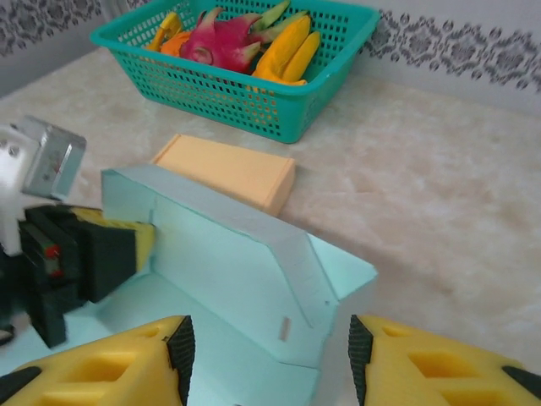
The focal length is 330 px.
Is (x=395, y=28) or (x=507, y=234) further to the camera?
(x=395, y=28)

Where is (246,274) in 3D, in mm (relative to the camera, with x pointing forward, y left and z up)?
(228, 17, -46)

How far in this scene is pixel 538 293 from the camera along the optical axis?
0.302 metres

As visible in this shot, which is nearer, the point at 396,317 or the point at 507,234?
the point at 396,317

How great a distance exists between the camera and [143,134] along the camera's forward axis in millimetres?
477

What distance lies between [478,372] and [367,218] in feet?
1.023

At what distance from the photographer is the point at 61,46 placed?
660mm

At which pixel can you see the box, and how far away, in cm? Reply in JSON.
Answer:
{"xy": [229, 262], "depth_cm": 23.6}

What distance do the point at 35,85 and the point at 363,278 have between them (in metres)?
0.666

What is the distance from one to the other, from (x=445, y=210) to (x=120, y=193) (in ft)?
1.087

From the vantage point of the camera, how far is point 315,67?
554 millimetres

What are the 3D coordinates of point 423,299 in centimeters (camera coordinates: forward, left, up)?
(30.2, -13.9, -8.5)

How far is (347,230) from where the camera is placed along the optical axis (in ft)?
1.167

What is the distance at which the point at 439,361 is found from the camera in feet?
0.231

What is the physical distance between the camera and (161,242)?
0.272 meters

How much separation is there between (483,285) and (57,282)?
1.135ft

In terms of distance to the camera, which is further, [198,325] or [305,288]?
[198,325]

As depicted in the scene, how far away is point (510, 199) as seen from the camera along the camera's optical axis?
376 mm
